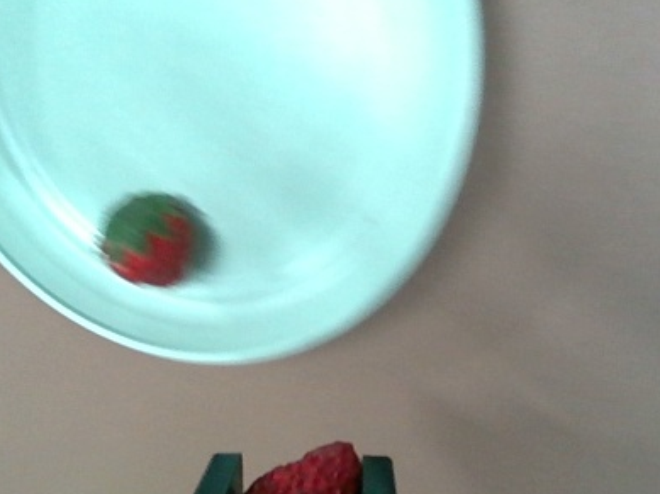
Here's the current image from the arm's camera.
Query: If the strawberry at (150, 228) were dragged vertically to the bottom of the photo, would the bottom-left quarter contain it?
A. yes B. no
Result: A.
Query: To push the strawberry at (150, 228) off the farther of the photo's left and right edges, which side of it do I poke, right or left?
A. left B. right
Result: A.
